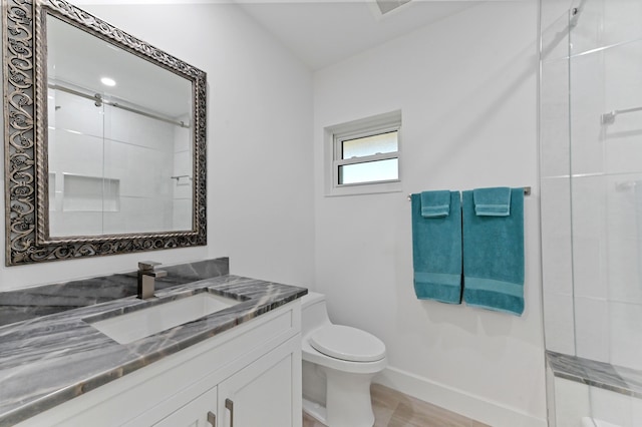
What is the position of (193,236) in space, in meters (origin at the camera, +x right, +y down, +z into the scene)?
(-0.63, 0.11, 1.30)

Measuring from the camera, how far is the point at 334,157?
2.26 metres

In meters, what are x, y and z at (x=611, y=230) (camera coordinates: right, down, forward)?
(1.25, 0.07, 1.12)

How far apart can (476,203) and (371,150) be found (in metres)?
0.90

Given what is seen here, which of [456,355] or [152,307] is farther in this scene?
[456,355]

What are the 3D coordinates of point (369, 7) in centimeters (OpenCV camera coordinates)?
(29, -121, 154)

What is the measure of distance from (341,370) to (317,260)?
3.07ft

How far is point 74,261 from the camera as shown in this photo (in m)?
0.94

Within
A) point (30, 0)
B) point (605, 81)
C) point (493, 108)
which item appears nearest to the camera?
point (30, 0)

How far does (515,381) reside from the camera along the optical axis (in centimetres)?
144

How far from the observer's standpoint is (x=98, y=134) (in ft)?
3.35

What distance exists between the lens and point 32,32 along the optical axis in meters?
0.85

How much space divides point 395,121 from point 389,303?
1.33m

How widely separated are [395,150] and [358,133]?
1.21 feet

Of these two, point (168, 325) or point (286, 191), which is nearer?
point (168, 325)

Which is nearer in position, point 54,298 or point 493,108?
point 54,298

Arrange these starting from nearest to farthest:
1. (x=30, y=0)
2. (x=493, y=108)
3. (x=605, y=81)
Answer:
(x=30, y=0) → (x=605, y=81) → (x=493, y=108)

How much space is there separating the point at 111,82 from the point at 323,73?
155cm

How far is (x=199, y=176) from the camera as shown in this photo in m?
1.33

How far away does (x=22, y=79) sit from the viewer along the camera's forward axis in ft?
2.72

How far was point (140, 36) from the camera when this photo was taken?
1.13 metres

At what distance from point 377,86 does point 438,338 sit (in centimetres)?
177

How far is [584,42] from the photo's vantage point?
123 cm
